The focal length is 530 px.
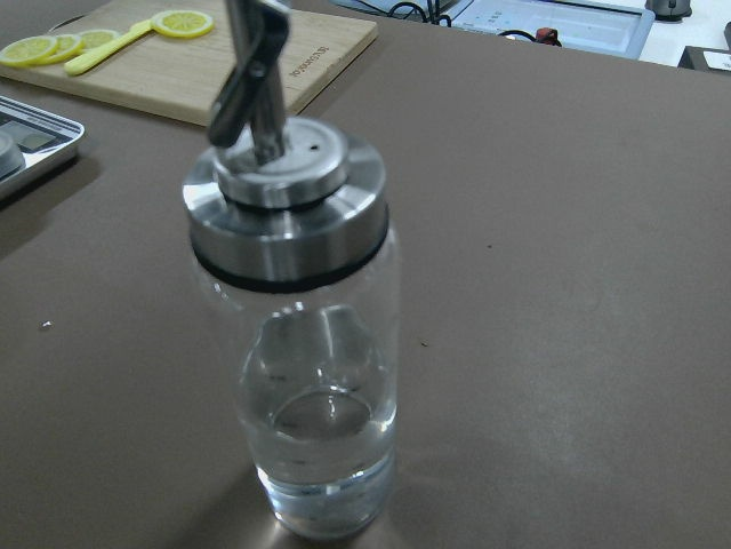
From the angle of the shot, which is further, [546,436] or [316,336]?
[546,436]

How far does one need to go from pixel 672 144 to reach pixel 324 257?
0.42 metres

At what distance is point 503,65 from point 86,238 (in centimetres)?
42.4

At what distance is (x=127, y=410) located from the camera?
27.0 cm

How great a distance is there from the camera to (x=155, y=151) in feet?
1.44

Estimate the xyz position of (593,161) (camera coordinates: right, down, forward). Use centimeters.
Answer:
(18.1, -8.9, 42.2)

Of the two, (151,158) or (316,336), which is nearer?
(316,336)

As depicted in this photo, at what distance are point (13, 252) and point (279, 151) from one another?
1.043ft

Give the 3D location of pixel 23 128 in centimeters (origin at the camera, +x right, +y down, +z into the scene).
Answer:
(-27.8, -11.7, 42.6)

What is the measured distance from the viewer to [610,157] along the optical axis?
0.43 meters

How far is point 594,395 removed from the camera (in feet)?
0.90

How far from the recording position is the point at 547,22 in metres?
0.82

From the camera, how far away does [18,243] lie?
36.1 cm

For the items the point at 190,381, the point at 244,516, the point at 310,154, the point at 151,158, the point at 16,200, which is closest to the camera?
the point at 310,154

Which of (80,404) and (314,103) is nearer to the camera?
(80,404)

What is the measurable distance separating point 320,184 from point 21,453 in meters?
0.23

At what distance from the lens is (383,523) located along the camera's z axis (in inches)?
9.11

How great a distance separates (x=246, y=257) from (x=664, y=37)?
95.7 centimetres

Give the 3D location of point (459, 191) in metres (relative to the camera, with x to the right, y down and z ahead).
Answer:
(0.070, -0.061, 0.397)

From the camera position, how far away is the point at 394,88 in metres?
0.51

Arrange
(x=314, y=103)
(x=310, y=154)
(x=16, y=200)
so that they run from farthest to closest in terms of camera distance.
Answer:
(x=314, y=103) → (x=16, y=200) → (x=310, y=154)

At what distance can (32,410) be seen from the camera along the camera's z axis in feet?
0.89

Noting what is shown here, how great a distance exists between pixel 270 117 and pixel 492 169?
326 mm
